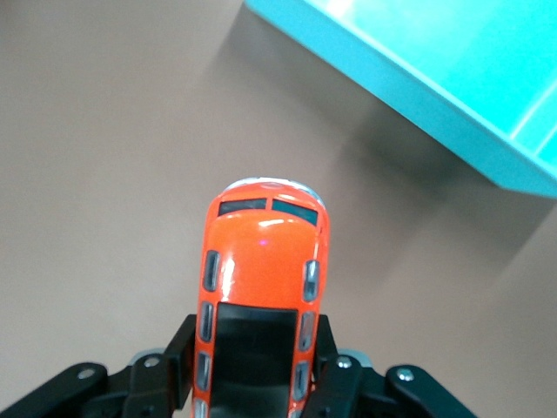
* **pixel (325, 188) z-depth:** 0.315 m
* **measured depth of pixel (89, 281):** 0.333 m
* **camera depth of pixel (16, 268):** 0.336 m
